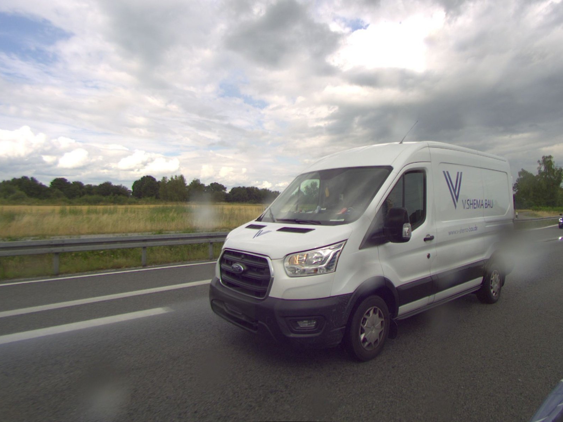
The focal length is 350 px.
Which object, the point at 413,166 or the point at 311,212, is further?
the point at 311,212

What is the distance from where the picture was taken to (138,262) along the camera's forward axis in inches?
386

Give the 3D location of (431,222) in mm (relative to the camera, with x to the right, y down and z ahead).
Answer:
(1832, 132, 4187)

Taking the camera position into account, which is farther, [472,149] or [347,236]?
[472,149]

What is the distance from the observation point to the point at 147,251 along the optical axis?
11.9 meters

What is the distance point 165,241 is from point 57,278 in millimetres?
2806

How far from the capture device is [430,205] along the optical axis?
175 inches

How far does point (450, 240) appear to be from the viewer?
445 cm

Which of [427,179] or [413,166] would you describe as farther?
[427,179]

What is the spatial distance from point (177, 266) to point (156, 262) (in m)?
1.50

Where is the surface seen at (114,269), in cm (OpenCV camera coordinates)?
(-432, 146, 925)

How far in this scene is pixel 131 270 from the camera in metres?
8.51

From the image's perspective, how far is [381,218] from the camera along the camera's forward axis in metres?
3.67

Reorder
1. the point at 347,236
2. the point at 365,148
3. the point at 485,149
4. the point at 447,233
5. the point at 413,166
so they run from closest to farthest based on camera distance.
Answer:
the point at 347,236
the point at 413,166
the point at 447,233
the point at 365,148
the point at 485,149

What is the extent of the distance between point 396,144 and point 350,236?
189 centimetres

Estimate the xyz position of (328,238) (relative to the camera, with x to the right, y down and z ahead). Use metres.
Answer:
(0.47, 0.27, 3.50)

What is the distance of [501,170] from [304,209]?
3.50 meters

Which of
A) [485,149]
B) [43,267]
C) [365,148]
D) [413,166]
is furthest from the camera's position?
[43,267]

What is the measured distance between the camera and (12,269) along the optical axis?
373 inches

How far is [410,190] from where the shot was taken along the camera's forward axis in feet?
15.0

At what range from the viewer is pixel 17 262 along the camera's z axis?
9823 mm

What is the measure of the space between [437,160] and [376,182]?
1.08 meters

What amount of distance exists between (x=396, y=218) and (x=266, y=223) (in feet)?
5.68
